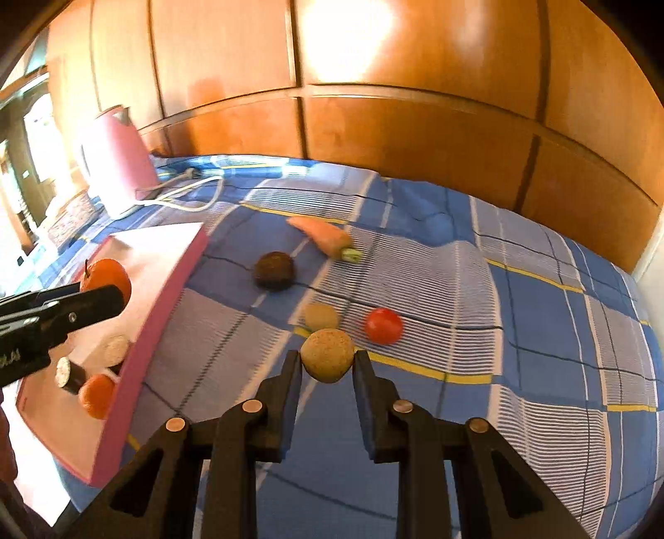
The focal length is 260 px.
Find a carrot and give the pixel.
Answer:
(322, 234)

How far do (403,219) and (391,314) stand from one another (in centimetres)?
15.6

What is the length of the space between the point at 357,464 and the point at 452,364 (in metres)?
0.103

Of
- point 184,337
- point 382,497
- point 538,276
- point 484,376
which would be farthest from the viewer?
point 538,276

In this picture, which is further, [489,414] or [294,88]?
[294,88]

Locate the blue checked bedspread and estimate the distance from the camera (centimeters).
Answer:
[519, 332], 18.7 centimeters

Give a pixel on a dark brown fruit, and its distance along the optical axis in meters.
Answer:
(275, 270), 0.229 meters

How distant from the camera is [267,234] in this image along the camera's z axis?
29.6 centimetres

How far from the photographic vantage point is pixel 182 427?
0.063 metres

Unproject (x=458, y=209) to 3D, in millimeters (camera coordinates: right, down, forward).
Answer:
(181, -110, 304)

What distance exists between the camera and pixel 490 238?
0.271 m

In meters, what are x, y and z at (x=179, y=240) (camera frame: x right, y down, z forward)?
(-0.189, -0.063, 0.285)

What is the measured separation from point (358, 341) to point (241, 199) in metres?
0.285

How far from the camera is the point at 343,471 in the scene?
0.127 m

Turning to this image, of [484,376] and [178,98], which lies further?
[178,98]

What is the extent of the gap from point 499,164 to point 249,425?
0.441 m

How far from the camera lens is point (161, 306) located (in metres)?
0.196

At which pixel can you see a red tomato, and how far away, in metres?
[384, 326], 0.182 metres

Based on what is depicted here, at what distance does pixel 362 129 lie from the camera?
1.144ft

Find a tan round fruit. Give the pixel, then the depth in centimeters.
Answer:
[328, 355], 11.0 centimeters

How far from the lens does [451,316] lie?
204 millimetres

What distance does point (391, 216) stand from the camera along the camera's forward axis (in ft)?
0.974
